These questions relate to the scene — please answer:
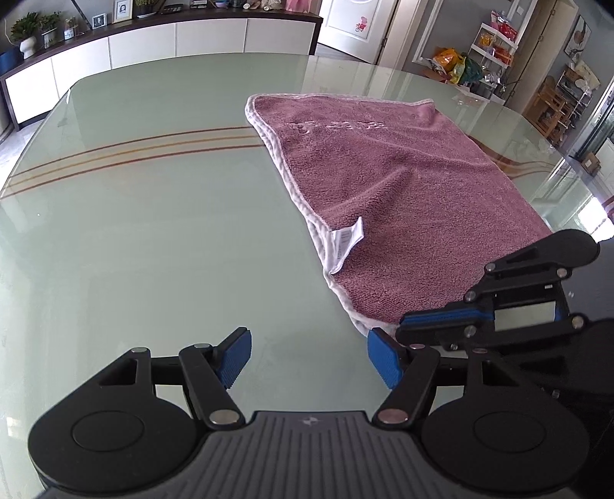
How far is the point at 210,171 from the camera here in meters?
0.262

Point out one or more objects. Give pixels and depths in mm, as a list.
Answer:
- tabletop (153, 215): 221 mm

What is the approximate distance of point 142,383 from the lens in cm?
6.7

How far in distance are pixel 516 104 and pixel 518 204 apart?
3362 mm

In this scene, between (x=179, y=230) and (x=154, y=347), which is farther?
(x=179, y=230)

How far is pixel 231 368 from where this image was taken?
109mm

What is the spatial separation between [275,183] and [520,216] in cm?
34.6

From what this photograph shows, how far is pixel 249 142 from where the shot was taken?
11.66 inches

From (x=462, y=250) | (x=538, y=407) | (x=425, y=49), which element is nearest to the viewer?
(x=538, y=407)

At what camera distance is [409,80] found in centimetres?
56.7

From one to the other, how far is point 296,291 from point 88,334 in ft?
0.528

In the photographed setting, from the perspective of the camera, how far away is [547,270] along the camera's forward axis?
144 millimetres

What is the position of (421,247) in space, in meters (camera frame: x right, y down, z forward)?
(0.104, -0.019, 0.256)

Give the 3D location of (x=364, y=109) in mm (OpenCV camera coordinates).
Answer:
(82, -241, 389)

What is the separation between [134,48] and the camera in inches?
39.05

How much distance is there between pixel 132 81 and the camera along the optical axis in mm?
360

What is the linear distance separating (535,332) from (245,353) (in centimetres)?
14.2
